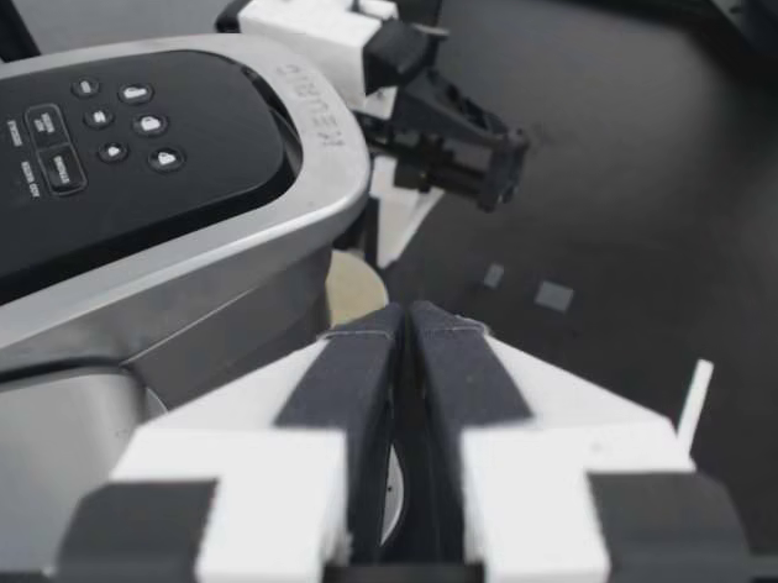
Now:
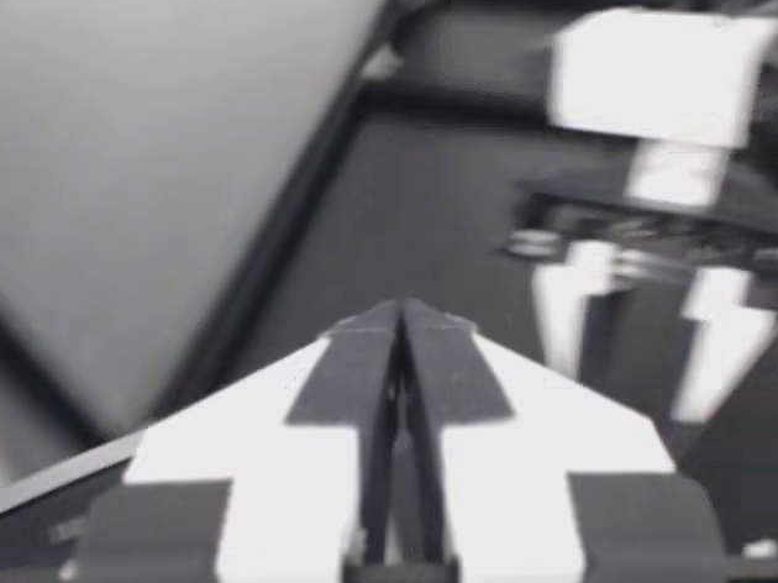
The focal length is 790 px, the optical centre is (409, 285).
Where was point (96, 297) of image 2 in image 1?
[100, 44]
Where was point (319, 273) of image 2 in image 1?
hidden
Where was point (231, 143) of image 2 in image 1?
out of view
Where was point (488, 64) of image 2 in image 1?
out of view
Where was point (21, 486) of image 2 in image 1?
[23, 64]
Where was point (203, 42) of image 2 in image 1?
out of view
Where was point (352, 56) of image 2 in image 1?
out of view
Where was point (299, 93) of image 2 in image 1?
out of view
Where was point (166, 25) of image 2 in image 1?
out of view
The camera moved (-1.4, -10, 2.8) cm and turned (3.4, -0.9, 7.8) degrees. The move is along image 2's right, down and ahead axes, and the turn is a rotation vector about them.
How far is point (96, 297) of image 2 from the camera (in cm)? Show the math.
In image 1: (100, 44)
Lens distortion: small
With the camera's turn undone = (100, 44) rotated by (-3.4, 0.9, -7.8) degrees = (93, 138)
Disparity in y = 138 - 297 = -159 px
Pixels from centre = 138 - 285 = -147 px
Depth = (focal length * move down - pixels from centre * move ahead) / disparity = (790 * (-10) - (-147) * 2.8) / (-159) = (-7900 - (-411.6)) / (-159) = -7488.4 / (-159) = 47.1 cm
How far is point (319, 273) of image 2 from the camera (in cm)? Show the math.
In image 1: hidden, so can't triangulate
Depth by eye ≈ 61.9 cm
